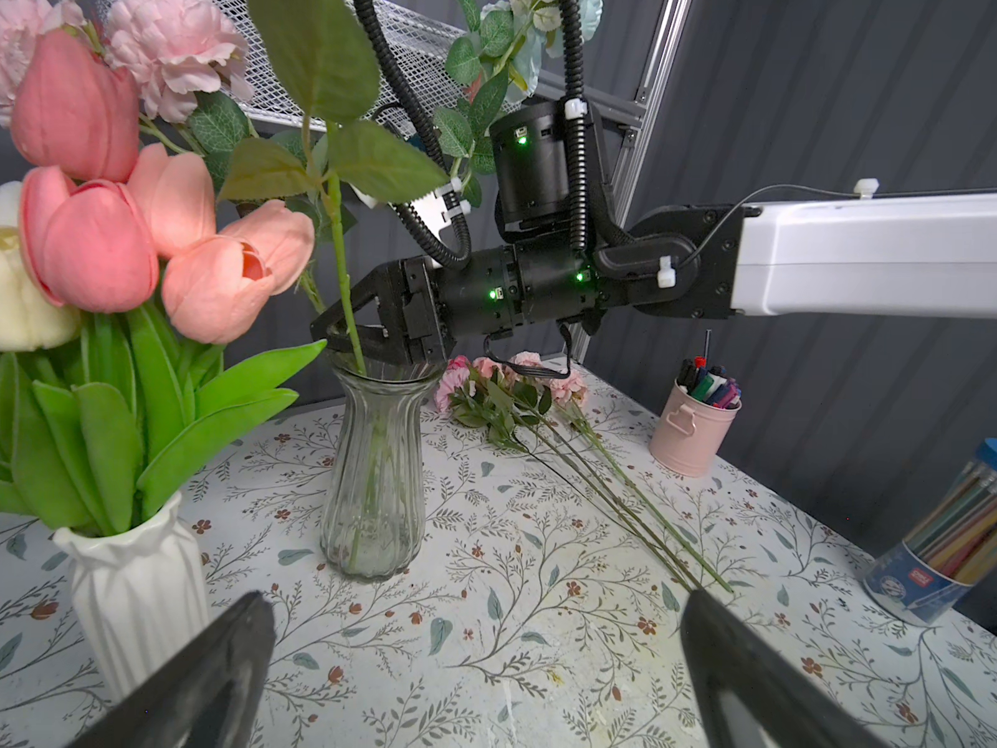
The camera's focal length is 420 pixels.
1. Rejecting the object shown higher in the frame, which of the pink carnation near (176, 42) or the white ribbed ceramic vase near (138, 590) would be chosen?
the white ribbed ceramic vase
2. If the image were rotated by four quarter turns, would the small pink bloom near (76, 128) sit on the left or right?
left
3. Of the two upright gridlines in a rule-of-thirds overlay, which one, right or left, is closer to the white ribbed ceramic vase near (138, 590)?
left
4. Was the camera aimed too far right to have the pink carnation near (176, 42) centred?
yes
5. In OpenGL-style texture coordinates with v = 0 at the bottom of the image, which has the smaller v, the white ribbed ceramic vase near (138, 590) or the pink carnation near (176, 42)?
the white ribbed ceramic vase
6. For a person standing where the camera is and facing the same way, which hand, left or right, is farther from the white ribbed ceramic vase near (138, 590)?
right
